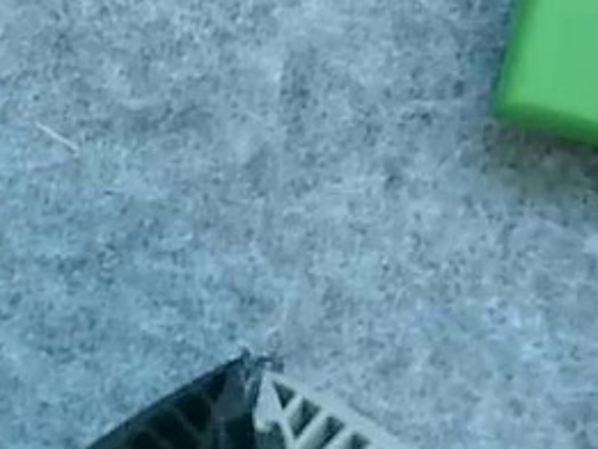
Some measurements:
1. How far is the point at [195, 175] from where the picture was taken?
13.5 cm
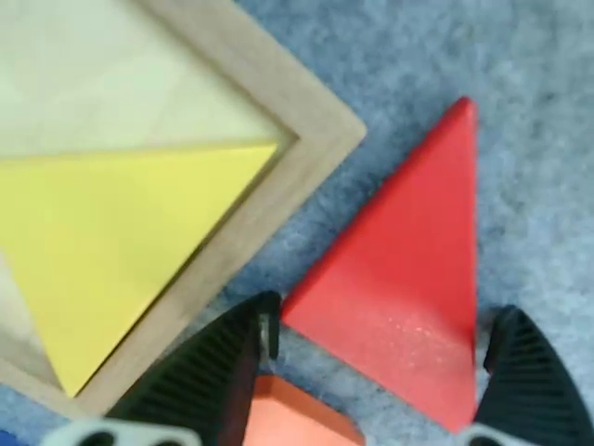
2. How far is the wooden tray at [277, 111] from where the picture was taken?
8.4 cm
